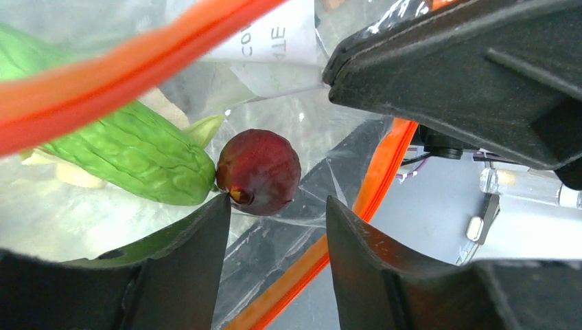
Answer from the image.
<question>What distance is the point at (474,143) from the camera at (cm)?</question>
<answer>Looks like 8.8 centimetres.</answer>
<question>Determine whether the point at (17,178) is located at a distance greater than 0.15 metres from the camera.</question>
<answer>yes</answer>
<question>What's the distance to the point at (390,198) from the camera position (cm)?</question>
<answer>It's 54.2 centimetres away.</answer>
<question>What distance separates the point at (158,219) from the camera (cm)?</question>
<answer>Its depth is about 30.9 centimetres.</answer>
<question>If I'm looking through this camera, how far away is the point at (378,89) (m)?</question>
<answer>I'd say 0.072 metres.</answer>
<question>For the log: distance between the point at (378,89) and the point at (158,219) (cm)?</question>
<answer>I'd say 29.5 centimetres.</answer>
